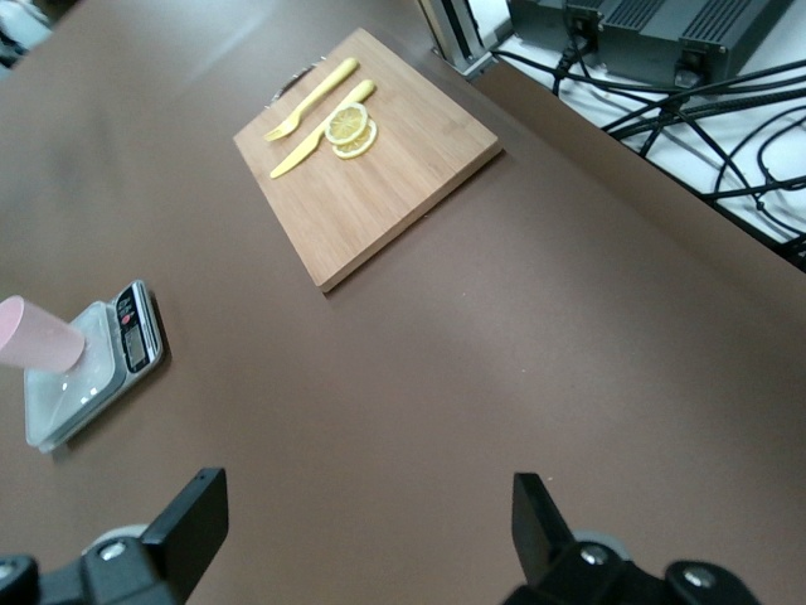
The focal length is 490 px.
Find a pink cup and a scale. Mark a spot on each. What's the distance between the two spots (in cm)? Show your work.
Pink cup: at (38, 340), depth ≈ 54.9 cm
Scale: at (124, 347), depth ≈ 59.7 cm
Difference across the image ≈ 7.1 cm
Depth difference = 59.7 - 54.9 = 4.8 cm
Distance = √(difference across the image² + depth difference²) = √(7.1² + 4.8²) = 8.6 cm
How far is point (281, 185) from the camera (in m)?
0.605
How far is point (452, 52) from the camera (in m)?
0.567
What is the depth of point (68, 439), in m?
0.599
